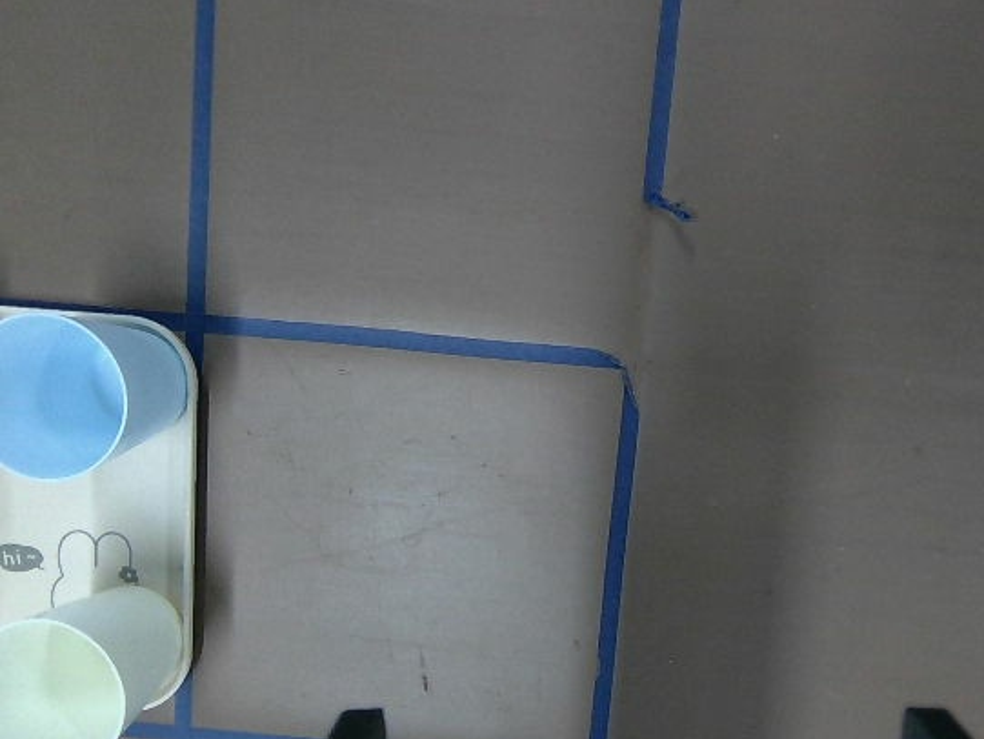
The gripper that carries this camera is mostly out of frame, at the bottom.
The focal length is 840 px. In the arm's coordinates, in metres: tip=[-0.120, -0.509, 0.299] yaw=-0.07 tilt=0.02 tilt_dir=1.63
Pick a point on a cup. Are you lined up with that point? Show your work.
Cup: pixel (55, 705)
Going straight down, the gripper lands at: (615, 476)
Offset right in the picture ≈ -0.295 m
Offset up in the picture ≈ -0.109 m
Picture right, in the arm's axes = (cos(yaw), sin(yaw)) = (cos(-0.07), sin(-0.07)) = (0.998, -0.070)
Picture up, in the arm's axes = (-sin(yaw), cos(yaw)) = (0.070, 0.998)
Move = offset right × picture right + offset up × picture up = -0.295 × (0.998, -0.070) + (-0.109) × (0.070, 0.998) = (-0.302, -0.088) m
Target = tip + move = (-0.120, -0.509) + (-0.302, -0.088) = (-0.422, -0.597) m
Distance to move = √((-0.302)² + (-0.088)²) = 0.315 m
Lined up (within 0.02 m)? 0.315 ≥ 0.02, so no
